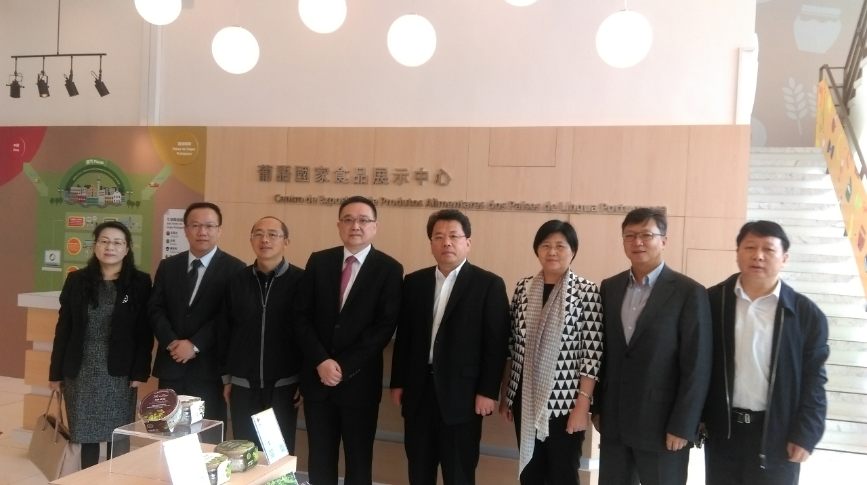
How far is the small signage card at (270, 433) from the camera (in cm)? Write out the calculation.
Opposite edges: (261, 411), (278, 460)
Actual size ≈ 18.1 cm
Size in the image = √((278 − 261)² + (460 − 411)²) = 52 px
Focal length ≈ 590 px
Depth = focal length × actual size ÷ size in the image = 590 × 18.1 ÷ 52 = 205.4 cm
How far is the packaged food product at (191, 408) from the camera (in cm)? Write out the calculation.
Opposite edges: (191, 395), (191, 424)
Actual size ≈ 10.2 cm
Size in the image = 424 − 395 = 29 px
Depth = focal length × actual size ÷ size in the image = 590 × 10.2 ÷ 29 = 207.5 cm
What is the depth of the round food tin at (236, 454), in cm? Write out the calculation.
Opposite edges: (214, 451), (258, 451)
Actual size ≈ 14.9 cm
Size in the image = 258 − 214 = 44 px
Depth = focal length × actual size ÷ size in the image = 590 × 14.9 ÷ 44 = 199.8 cm
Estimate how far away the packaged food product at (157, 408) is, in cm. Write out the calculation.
Opposite edges: (160, 389), (160, 432)
Actual size ≈ 14.7 cm
Size in the image = 432 − 389 = 43 px
Depth = focal length × actual size ÷ size in the image = 590 × 14.7 ÷ 43 = 201.7 cm
